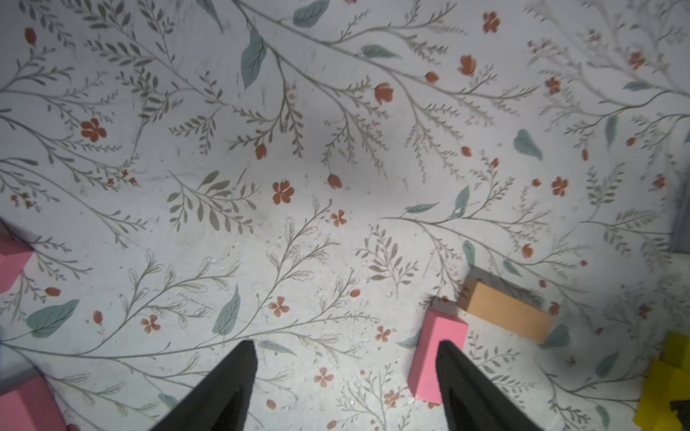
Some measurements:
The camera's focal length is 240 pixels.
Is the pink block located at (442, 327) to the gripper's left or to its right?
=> Right.
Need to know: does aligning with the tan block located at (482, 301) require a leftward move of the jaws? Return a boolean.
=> False
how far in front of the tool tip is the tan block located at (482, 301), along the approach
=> 7.5 centimeters.
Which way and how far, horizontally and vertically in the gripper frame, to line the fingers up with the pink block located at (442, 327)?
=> Right: 7.3 centimeters, down: 6.4 centimeters.
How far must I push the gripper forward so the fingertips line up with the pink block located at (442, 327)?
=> 6.3 centimeters.
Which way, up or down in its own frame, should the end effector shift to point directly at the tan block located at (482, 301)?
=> Down.
